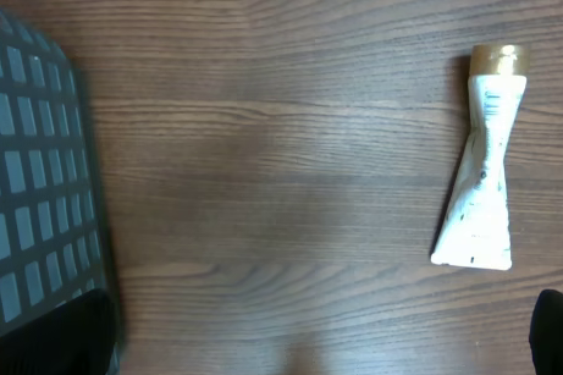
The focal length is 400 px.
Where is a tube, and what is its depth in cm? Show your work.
Pixel: (474, 240)
Endpoints: (470, 267), (489, 44)
Span in the image = sqrt((489 - 470)**2 + (267 - 44)**2) = 224 px
Physical span ~ 20.6 cm
Depth = focal length * physical span / span in the image = 400 * 20.6 / 224 = 36.8 cm
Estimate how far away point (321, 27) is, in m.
0.383
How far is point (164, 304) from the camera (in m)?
0.405
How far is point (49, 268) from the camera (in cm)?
27.5
